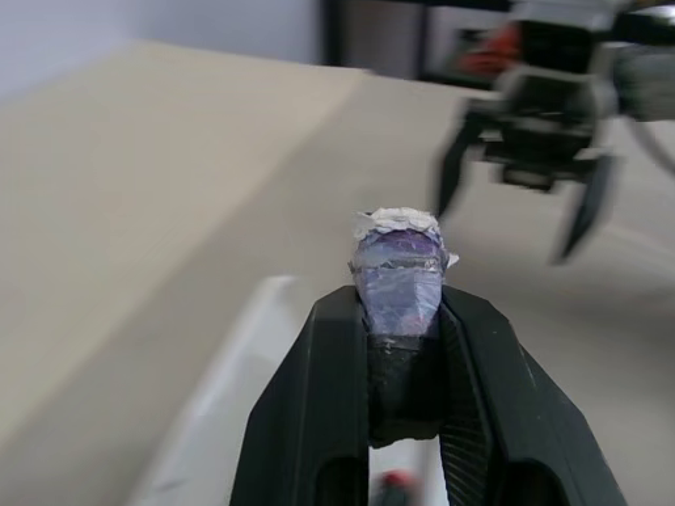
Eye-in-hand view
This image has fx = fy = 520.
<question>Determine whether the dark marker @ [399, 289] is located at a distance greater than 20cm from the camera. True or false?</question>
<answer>False.</answer>
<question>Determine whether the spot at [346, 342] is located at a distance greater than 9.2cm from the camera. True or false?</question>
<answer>False.</answer>
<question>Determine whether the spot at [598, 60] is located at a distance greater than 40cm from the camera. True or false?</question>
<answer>False.</answer>
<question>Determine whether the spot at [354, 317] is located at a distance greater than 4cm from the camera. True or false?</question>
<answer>True.</answer>
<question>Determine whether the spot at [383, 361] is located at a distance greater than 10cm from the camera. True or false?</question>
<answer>False.</answer>
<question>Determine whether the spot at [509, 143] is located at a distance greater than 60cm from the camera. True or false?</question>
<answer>False.</answer>
